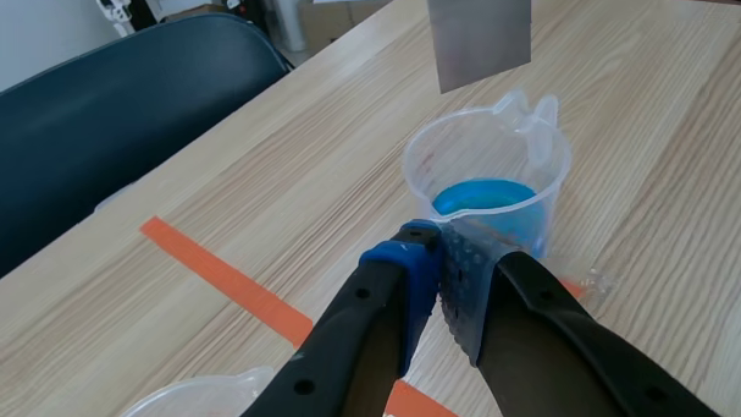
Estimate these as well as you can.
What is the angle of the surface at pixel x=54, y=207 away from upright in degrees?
10
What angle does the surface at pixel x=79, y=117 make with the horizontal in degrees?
62
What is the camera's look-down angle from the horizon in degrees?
42
